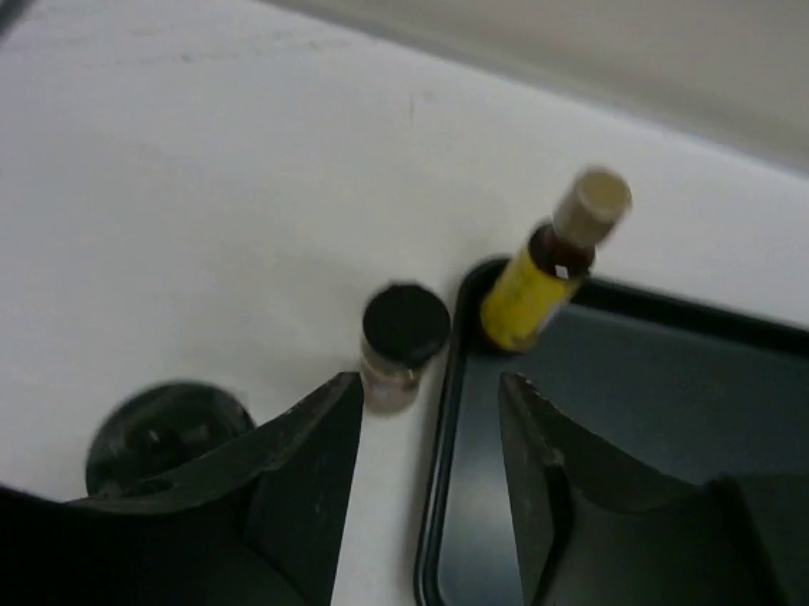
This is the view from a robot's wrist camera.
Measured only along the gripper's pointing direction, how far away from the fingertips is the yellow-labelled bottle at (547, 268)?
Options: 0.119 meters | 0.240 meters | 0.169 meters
0.119 meters
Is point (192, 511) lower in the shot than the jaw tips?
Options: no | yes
yes
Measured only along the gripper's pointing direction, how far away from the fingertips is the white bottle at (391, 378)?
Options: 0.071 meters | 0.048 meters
0.071 meters
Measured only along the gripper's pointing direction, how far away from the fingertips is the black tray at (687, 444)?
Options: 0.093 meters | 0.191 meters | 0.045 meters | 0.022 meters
0.093 meters
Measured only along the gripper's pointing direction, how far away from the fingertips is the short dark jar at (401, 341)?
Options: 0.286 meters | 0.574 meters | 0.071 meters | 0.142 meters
0.071 meters
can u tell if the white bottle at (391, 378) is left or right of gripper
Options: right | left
left
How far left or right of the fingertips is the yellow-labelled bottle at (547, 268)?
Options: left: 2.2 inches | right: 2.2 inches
right: 2.2 inches
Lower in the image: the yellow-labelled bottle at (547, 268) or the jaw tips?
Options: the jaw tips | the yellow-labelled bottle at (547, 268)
the jaw tips
